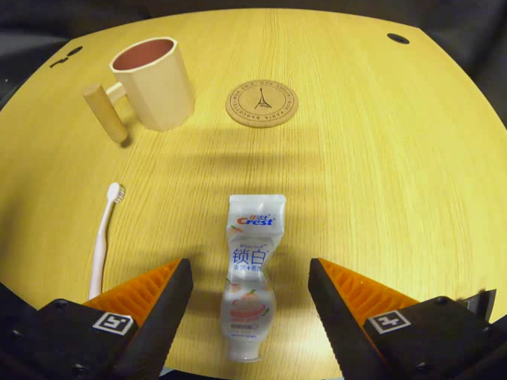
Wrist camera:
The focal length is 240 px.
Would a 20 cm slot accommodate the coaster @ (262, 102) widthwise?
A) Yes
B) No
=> A)
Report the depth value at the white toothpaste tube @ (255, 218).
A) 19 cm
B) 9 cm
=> A)
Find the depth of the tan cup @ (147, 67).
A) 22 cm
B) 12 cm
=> A)
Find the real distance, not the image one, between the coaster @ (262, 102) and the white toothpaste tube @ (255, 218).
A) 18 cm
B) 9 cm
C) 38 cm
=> A)
